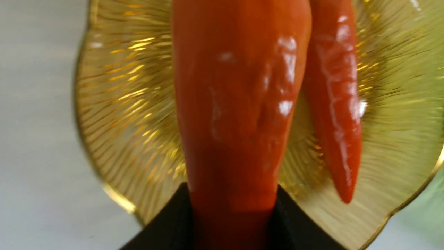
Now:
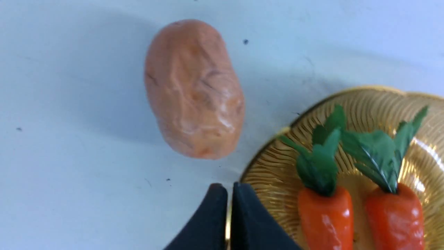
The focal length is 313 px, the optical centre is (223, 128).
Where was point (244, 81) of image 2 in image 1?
out of view
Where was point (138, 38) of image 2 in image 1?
out of view
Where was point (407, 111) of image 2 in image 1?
out of view
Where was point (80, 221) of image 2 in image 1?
out of view
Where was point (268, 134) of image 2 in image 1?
out of view
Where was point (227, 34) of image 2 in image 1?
out of view
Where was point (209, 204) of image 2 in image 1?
on the gripper
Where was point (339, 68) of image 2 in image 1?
out of view
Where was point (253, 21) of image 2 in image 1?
out of view
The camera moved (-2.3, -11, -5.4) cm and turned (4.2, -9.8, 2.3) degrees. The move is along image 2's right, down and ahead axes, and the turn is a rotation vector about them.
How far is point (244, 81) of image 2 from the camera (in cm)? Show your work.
Same point in image 1: out of view, so can't triangulate
Estimated depth ≈ 26.0 cm
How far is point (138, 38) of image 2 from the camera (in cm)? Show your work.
Same point in image 1: out of view, so can't triangulate
Estimated depth ≈ 25.0 cm
